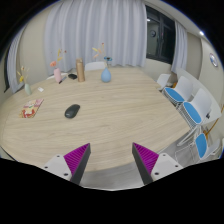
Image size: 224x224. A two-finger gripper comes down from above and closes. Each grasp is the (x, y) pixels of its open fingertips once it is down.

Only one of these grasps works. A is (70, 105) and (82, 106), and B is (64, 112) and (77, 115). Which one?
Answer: B

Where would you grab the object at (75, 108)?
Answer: [[63, 113], [77, 115]]

